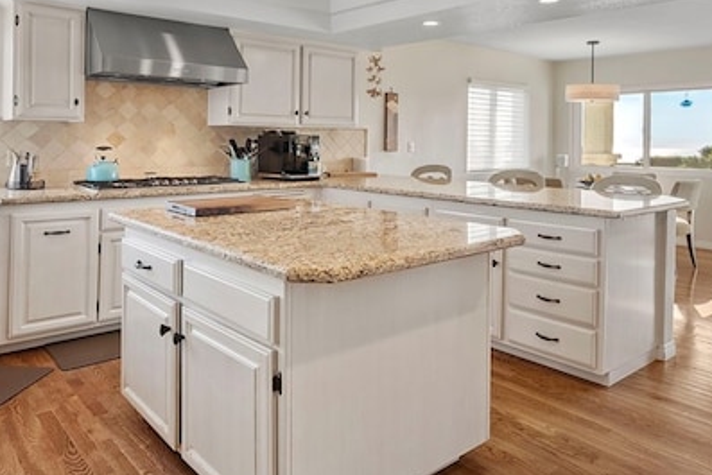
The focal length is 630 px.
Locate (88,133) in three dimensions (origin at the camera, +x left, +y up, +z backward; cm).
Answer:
(184, 72, -441)

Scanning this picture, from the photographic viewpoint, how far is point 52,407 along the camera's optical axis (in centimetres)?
284

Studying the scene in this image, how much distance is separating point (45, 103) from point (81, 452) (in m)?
2.40

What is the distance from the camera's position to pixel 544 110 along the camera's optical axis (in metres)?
8.55

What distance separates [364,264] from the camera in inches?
64.8

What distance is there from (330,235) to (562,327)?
1.68 metres

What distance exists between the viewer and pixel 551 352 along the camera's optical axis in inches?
129

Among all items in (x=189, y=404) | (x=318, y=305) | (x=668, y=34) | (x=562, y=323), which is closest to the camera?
(x=318, y=305)

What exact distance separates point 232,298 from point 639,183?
3718mm

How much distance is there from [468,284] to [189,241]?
0.95m

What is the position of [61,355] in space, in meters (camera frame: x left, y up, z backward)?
(1.65, -0.66, -3.56)

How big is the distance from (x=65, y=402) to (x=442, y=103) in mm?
5109

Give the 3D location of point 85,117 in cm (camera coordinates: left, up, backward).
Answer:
(184, 82, -435)

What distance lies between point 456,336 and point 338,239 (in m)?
0.53

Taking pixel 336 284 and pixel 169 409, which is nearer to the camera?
pixel 336 284

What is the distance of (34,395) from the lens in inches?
118

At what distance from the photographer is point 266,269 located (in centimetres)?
164

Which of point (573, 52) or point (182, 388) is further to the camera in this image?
point (573, 52)

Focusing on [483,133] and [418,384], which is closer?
[418,384]

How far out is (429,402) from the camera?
208 centimetres

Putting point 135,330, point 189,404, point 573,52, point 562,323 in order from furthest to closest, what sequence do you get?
point 573,52 > point 562,323 > point 135,330 > point 189,404

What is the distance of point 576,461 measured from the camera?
236 cm

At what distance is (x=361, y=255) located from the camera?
1.74m
